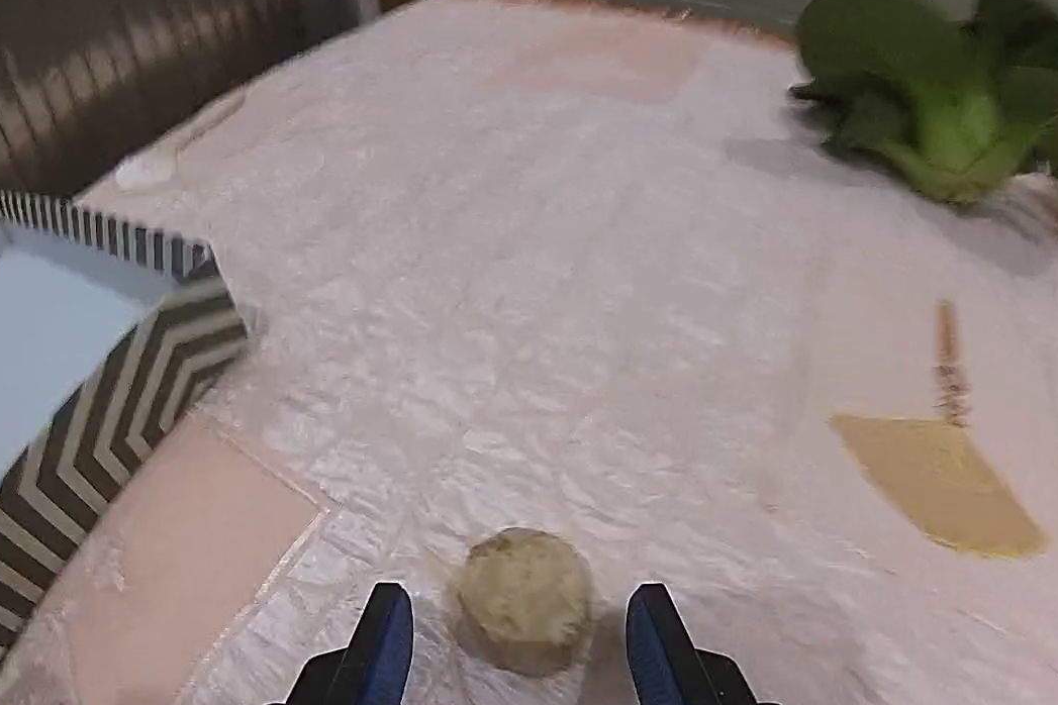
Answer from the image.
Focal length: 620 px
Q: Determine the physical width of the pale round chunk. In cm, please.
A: 2.9
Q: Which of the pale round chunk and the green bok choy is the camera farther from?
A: green bok choy
